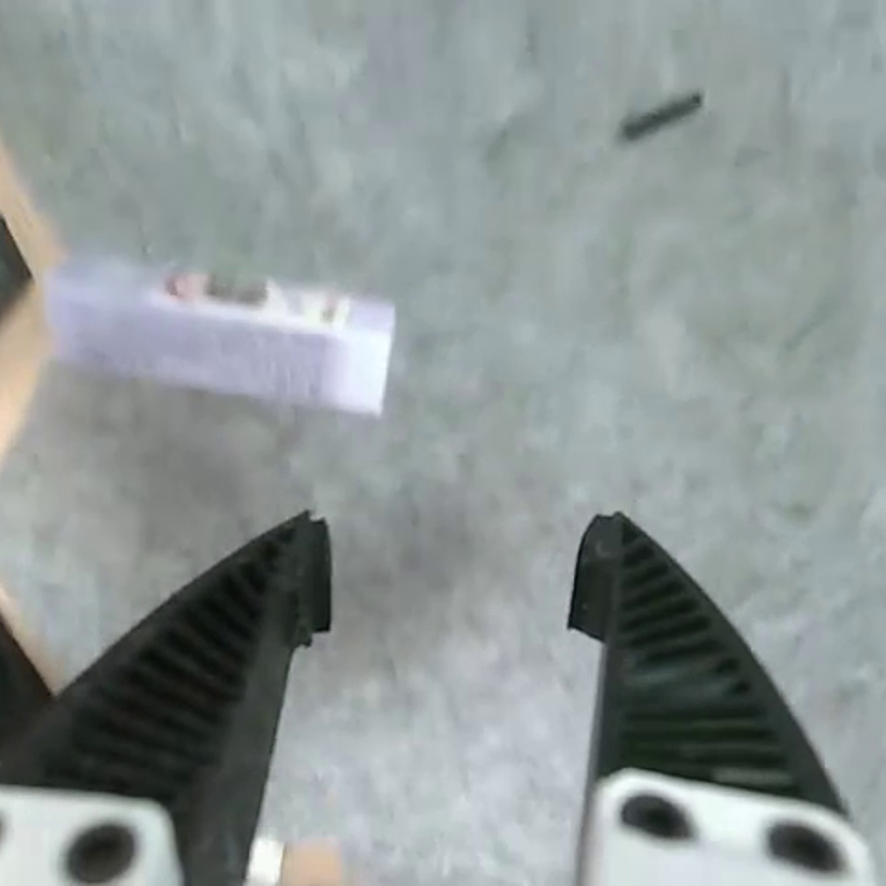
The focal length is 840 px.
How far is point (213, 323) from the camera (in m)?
0.154
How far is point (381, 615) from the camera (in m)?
0.191
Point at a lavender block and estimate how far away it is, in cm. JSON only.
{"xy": [222, 333], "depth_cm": 15.5}
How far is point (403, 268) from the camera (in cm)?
14.5
